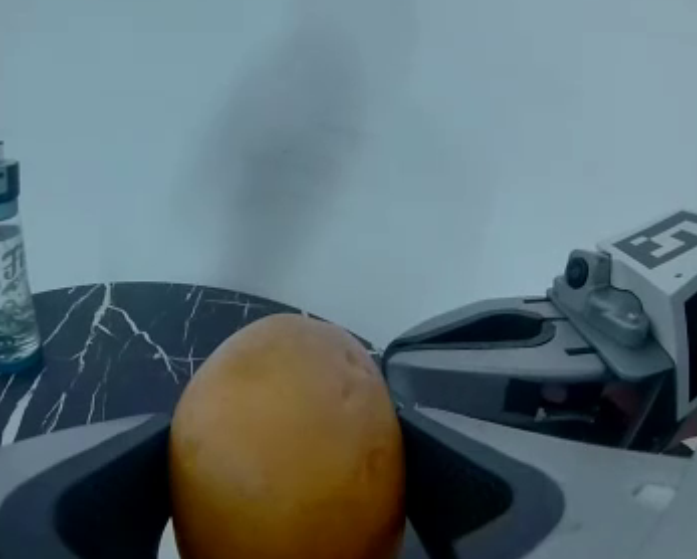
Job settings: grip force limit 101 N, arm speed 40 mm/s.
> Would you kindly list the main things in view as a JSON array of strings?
["rounded orange-brown object", "gripper jaws", "clear bottle", "dark marble-patterned tabletop", "grey gripper-like device", "black-and-white square marker"]
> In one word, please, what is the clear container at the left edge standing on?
Table
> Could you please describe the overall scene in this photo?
A rounded, orange-brown object that looks like a potato or a fruit is held between two gripper jaws in the foreground. Behind it is a dark, marble-patterned tabletop with white veins, with a clear bottle at the left edge and a second gripper-like device bearing a black-and-white marker on the right. The background is a plain, pale bluish-grey surface with a soft shadow.
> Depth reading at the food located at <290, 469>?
6.9cm.
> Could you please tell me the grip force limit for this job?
The grip force limit is 101 N.
